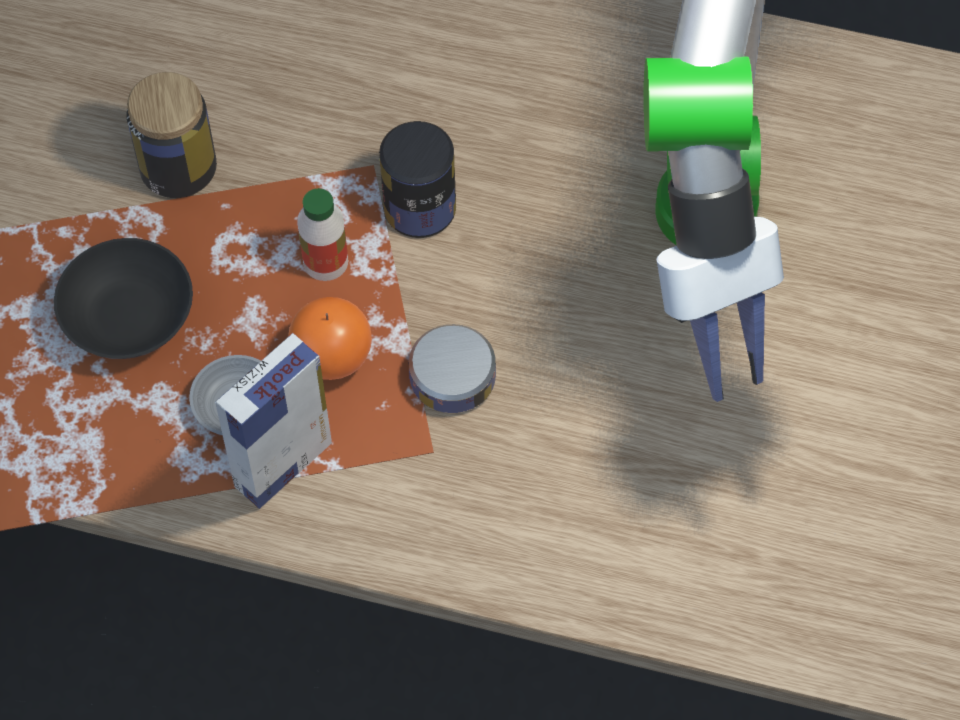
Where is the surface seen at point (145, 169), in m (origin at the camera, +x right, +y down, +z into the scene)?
(-0.339, -0.193, 2.504)

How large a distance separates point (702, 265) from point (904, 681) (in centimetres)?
45.6

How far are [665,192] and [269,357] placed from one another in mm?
484

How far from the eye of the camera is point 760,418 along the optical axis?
7.911 ft

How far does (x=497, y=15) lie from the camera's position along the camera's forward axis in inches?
104.21

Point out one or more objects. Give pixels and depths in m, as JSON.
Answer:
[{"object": "jar", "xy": [171, 135], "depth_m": 2.439}, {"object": "can", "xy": [418, 179], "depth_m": 2.419}]

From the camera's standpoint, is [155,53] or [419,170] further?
[155,53]

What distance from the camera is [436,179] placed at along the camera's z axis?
242.4 centimetres

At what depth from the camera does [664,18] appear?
2.64 meters

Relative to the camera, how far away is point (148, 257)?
8.137 feet

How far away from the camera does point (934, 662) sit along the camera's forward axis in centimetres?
228.8

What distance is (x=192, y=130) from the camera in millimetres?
2452

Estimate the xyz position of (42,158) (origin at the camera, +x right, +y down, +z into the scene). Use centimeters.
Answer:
(-45.5, -20.9, 256.6)

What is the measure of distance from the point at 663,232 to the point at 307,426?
0.44 m

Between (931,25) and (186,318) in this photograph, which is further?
(931,25)

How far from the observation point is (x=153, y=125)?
2436 millimetres

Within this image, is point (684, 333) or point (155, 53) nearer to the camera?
point (684, 333)

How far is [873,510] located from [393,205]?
0.56m
